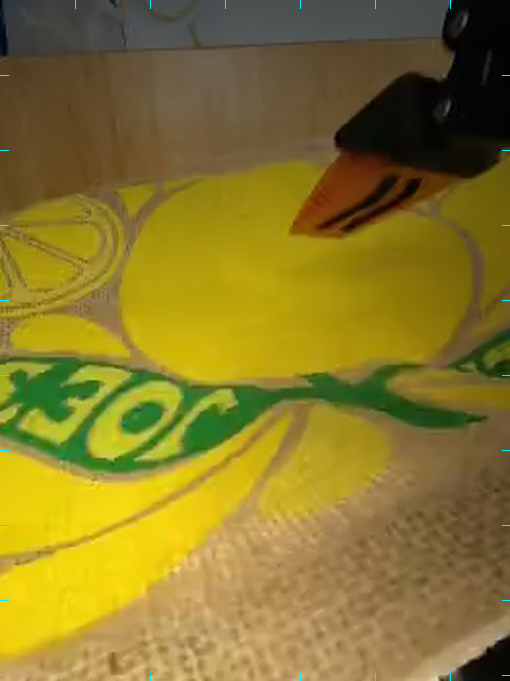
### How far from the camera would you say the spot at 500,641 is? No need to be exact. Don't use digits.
Four inches.

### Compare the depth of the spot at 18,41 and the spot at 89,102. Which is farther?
The spot at 18,41.

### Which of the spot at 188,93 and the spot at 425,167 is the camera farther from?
The spot at 188,93.

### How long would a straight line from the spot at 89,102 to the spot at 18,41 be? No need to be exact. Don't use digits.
Fifteen inches.

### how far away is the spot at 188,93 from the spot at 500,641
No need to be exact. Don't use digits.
Thirteen inches.

